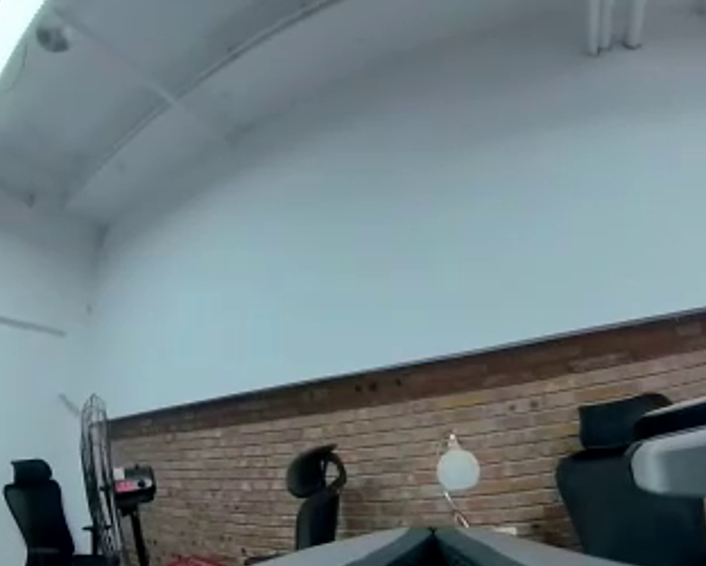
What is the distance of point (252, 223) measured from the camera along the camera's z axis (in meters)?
1.905

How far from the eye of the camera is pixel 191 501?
1763 millimetres

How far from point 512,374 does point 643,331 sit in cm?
54.2

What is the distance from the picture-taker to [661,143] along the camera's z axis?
1.020 m

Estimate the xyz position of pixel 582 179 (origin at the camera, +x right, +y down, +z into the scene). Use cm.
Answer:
(85.0, -43.9, 113.4)

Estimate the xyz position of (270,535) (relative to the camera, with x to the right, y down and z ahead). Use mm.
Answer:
(-478, 1223, 1435)

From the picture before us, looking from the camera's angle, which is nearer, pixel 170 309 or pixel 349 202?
pixel 349 202

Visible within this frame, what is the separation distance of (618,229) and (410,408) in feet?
3.524

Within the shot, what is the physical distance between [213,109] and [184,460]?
211.6 cm

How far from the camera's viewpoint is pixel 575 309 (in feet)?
3.300

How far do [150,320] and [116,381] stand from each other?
571 mm

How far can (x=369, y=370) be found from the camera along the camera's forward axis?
4.284ft

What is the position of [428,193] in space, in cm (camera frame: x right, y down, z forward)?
(30.6, -38.3, 142.8)

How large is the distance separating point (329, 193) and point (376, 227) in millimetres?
350

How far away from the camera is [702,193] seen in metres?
0.891

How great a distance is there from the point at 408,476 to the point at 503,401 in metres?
0.500

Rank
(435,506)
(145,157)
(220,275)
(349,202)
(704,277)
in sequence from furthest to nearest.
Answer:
(145,157)
(220,275)
(349,202)
(435,506)
(704,277)

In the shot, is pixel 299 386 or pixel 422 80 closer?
pixel 299 386

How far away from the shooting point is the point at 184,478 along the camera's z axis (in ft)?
6.021

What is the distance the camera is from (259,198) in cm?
194.3

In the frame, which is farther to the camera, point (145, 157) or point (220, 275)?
point (145, 157)

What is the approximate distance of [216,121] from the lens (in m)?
2.154

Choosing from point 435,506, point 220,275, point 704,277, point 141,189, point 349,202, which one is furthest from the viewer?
point 141,189
